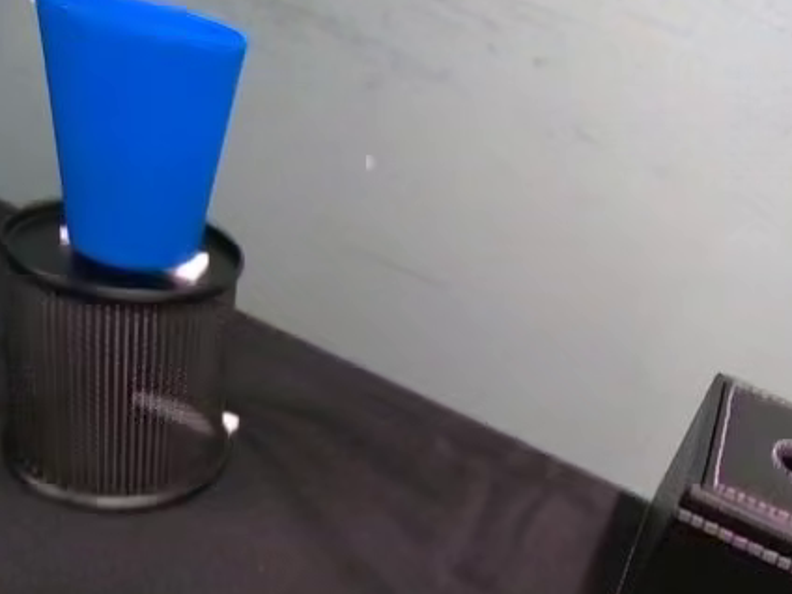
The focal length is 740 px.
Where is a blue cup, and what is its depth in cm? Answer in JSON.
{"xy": [142, 75], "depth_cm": 21.8}
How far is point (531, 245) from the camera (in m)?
0.70
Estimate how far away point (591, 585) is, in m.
0.34
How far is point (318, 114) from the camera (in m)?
0.71
